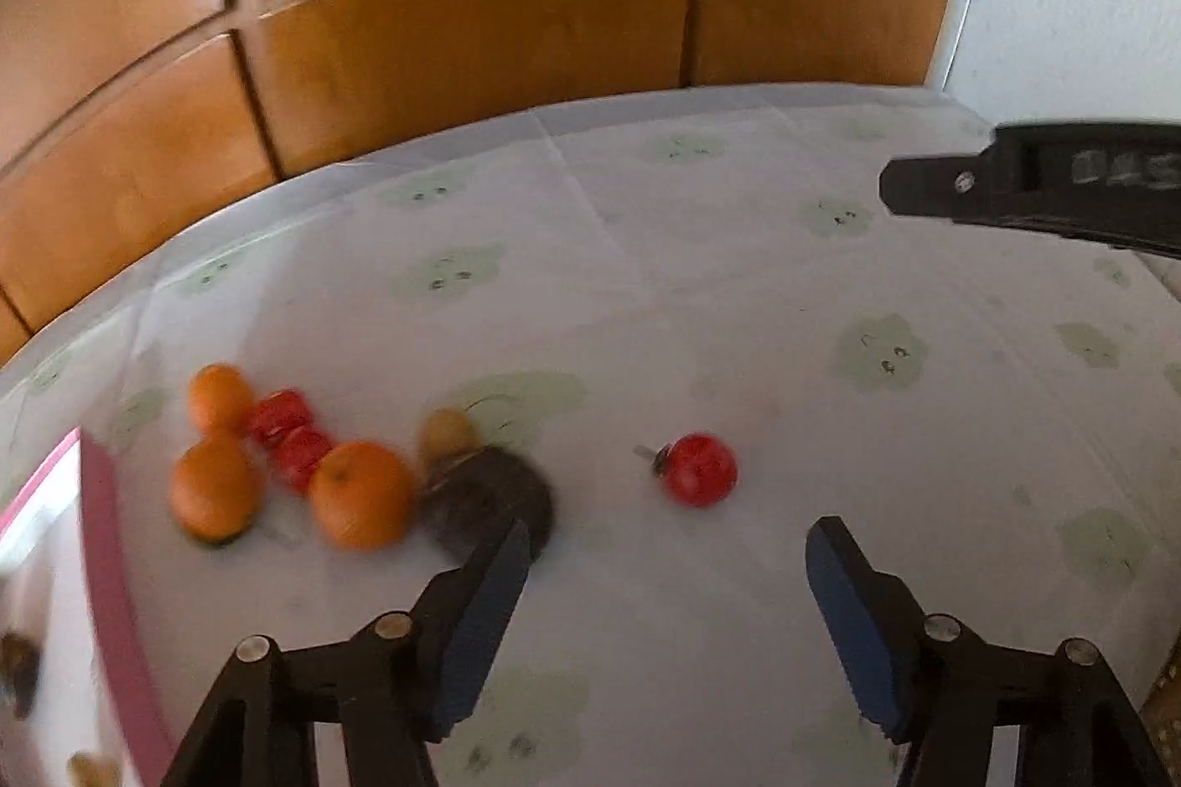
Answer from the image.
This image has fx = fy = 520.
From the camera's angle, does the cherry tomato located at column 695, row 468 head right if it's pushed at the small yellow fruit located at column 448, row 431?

No.

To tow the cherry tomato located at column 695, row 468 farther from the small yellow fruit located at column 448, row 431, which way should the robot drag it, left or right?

Right.

